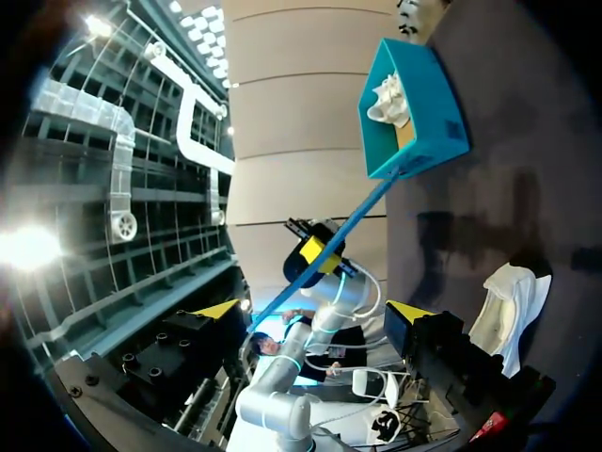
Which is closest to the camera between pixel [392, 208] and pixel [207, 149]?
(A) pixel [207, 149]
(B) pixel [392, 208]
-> (B)
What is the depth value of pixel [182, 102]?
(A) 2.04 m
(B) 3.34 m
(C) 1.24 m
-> (B)
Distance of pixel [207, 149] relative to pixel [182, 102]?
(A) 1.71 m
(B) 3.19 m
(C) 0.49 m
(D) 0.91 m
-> (A)
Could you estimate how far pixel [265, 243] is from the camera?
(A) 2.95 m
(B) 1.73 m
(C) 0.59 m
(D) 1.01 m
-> (B)
